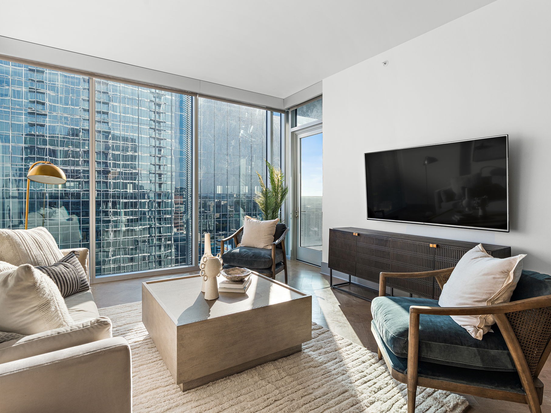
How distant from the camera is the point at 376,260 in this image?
3.26 metres

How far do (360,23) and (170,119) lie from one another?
2763 millimetres

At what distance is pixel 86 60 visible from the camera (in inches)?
143

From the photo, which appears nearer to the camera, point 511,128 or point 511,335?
point 511,335

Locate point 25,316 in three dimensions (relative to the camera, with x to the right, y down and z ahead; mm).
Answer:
(-883, 387, 1032)

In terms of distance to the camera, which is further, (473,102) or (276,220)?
(276,220)

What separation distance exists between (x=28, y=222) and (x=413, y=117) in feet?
14.9

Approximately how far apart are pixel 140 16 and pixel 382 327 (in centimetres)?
331

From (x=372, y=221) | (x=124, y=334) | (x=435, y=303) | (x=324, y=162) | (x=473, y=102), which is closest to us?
(x=435, y=303)

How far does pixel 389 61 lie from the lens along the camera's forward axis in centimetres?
356

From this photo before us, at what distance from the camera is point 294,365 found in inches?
78.2

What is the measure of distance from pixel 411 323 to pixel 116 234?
12.3 feet

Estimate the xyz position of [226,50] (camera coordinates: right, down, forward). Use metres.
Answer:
(-0.58, -1.84, 3.56)

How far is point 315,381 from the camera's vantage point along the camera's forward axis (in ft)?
5.97

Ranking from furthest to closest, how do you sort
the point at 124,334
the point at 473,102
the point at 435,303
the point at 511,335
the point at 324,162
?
the point at 324,162
the point at 473,102
the point at 124,334
the point at 435,303
the point at 511,335

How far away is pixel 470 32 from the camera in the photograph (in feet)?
9.45

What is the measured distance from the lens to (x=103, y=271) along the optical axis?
3.90m

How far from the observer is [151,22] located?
9.64 feet

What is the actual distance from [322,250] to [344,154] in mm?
1412

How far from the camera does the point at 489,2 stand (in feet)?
8.88

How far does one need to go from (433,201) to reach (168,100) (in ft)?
12.0

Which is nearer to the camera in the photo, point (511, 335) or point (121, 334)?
point (511, 335)

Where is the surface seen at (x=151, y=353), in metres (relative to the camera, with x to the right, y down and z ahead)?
(-0.87, 1.03, 2.10)
